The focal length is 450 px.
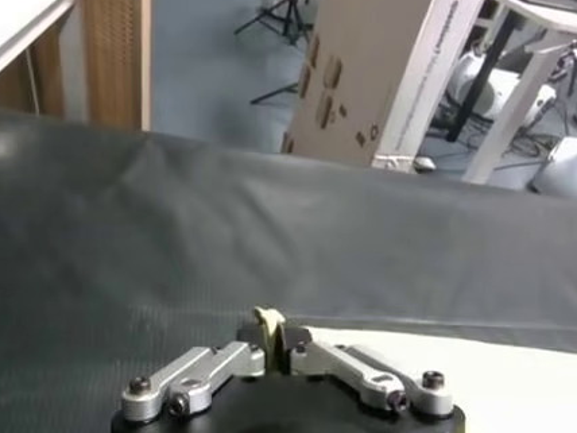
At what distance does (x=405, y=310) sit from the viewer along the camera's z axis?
261 mm

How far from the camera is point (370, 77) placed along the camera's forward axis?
1120 millimetres

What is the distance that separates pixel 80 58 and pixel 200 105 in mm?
1283

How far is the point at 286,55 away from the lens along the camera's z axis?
2842 millimetres

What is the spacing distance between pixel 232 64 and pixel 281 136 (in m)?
0.789

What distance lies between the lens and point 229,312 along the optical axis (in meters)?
0.231

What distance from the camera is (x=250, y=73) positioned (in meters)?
2.504

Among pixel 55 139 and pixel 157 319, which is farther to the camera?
pixel 55 139

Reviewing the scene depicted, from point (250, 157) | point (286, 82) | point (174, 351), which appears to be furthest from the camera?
point (286, 82)

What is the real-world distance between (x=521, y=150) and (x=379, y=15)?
1.711m

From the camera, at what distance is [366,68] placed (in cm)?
114.5

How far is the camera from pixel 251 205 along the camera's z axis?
0.992 feet

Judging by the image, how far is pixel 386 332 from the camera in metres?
0.245

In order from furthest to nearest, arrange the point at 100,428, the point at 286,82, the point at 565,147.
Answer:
the point at 286,82, the point at 565,147, the point at 100,428

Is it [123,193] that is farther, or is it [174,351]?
[123,193]

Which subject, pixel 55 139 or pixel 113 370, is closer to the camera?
pixel 113 370

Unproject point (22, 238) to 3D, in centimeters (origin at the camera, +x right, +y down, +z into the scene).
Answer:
(-14.8, 1.2, 23.5)

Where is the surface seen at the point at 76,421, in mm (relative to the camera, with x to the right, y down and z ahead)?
(-87, 83, 171)

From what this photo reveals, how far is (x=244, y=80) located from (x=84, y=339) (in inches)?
92.64

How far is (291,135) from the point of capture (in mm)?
1757

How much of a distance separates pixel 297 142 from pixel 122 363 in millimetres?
1525

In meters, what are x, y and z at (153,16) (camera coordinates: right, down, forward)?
(-0.887, -1.300, 2.855)

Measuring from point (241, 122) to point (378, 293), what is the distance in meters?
1.861
